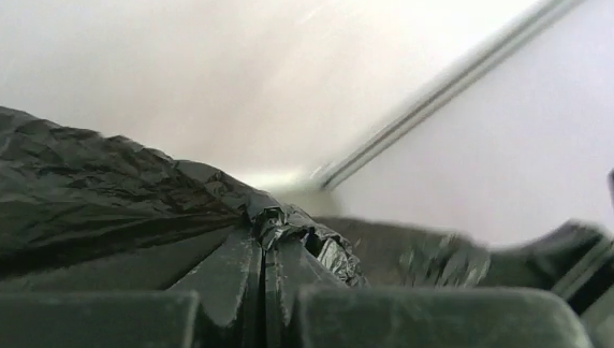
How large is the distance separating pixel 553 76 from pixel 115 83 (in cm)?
67.1

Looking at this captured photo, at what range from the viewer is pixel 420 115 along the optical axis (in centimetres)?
91.2

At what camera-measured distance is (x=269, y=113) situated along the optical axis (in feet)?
2.287

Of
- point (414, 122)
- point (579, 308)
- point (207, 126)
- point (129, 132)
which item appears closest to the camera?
point (579, 308)

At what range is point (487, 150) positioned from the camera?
84.4 centimetres

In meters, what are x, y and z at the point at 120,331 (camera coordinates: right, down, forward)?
(-0.013, 0.011, 0.032)

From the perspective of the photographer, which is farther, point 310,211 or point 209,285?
point 310,211

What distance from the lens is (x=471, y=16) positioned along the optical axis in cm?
70.6

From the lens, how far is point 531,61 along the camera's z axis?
0.791m

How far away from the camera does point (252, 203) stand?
0.139 metres

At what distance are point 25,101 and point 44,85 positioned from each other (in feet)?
0.096

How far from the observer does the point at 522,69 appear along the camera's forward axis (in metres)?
0.802

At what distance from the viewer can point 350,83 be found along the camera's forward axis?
0.722 meters

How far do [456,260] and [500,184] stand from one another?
56.9 cm

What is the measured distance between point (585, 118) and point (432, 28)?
28.4 centimetres

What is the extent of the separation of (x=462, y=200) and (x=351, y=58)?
0.376m

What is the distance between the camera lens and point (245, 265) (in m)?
0.092

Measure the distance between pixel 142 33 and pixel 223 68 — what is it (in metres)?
0.124

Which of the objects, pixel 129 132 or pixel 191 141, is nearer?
pixel 129 132

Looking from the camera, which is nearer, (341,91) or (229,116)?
(229,116)

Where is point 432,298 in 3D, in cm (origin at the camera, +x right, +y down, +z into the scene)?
(0.9, 0.9, 3.5)

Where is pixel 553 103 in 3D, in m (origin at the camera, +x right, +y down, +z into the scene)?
(0.395, -0.114, 0.774)

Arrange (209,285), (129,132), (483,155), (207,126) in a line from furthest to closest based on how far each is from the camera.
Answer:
1. (483,155)
2. (207,126)
3. (129,132)
4. (209,285)
